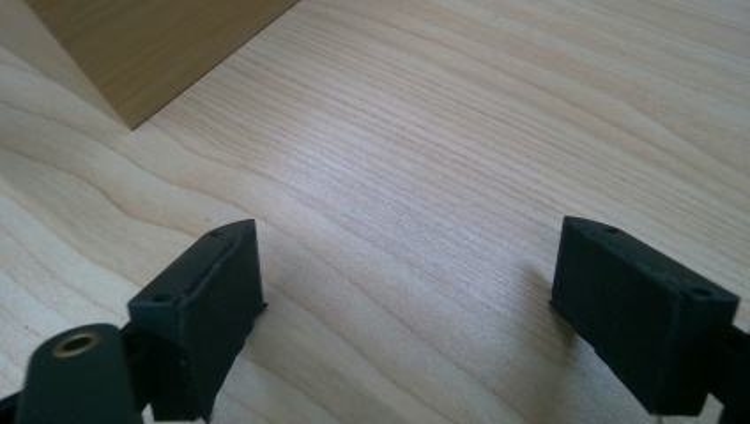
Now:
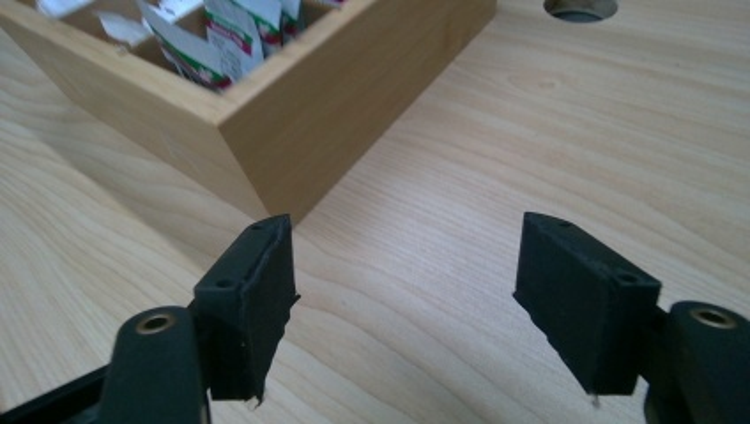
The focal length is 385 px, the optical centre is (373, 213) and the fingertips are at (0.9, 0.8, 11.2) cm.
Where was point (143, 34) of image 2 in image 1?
out of view
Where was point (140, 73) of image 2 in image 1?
out of view
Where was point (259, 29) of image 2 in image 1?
out of view
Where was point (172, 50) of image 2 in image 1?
out of view
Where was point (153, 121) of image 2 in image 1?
out of view
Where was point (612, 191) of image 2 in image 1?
[587, 87]
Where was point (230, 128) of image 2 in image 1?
out of view
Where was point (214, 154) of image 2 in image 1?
out of view
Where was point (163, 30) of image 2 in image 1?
out of view
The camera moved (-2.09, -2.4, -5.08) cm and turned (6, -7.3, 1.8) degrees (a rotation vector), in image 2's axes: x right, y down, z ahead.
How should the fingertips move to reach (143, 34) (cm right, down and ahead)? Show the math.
Same point in image 1: out of view, so can't triangulate
Depth ≈ 17.5 cm
Right of the camera = (x - centre x) × depth / focal length = (143 - 373) × 17.5 / 385 = -10.5 cm
Down from the camera = (y - centre y) × depth / focal length = (34 - 213) × 17.5 / 385 = -8.1 cm
Offset = (right, down, depth) - fingertips = (-10.5, -8.1, 17.5) - (0.9, 0.8, 11.2) = (-11.4, -8.9, 6.3) cm
Would closing now pinch that exact spot? no
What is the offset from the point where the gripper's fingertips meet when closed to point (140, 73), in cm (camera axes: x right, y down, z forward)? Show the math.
Same point in image 1: out of view, so can't triangulate
Depth ≈ 15.8 cm
Right of the camera = (x - centre x) × depth / focal length = (140 - 373) × 15.8 / 385 = -9.6 cm
Down from the camera = (y - centre y) × depth / focal length = (73 - 213) × 15.8 / 385 = -5.7 cm
Offset = (right, down, depth) - fingertips = (-9.6, -5.7, 15.8) - (0.9, 0.8, 11.2) = (-10.5, -6.5, 4.6) cm
Would closing now pinch that exact spot? no
